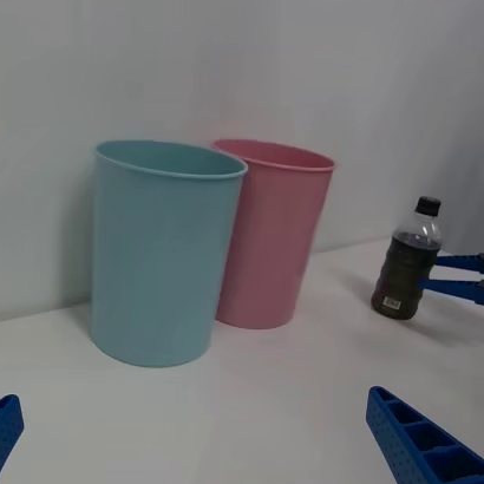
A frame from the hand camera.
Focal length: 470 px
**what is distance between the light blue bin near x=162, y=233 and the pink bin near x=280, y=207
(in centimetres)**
Approx. 17.0 cm.

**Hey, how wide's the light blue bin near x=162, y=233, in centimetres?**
Approx. 13.4 cm.

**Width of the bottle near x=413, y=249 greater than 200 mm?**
No.

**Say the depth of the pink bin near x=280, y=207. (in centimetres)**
Approx. 53.2 cm.

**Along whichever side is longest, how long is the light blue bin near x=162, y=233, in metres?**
Approx. 0.257 m.

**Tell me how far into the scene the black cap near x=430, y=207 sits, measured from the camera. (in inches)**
Approx. 26.1 in.

